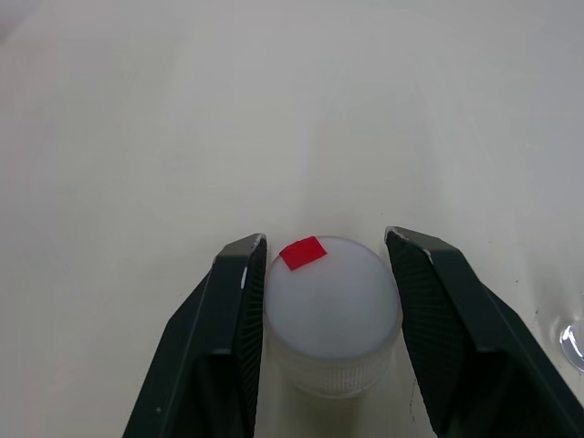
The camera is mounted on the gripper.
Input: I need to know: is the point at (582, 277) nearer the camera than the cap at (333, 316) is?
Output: no
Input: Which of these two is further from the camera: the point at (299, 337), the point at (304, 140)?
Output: I'd go with the point at (304, 140).
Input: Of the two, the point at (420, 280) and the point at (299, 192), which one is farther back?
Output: That would be the point at (299, 192).
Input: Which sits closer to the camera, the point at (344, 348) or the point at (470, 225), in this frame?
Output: Should be the point at (344, 348).
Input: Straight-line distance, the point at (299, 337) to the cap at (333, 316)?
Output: ~9 mm
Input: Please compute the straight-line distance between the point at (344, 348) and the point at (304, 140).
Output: My estimate is 87 mm.
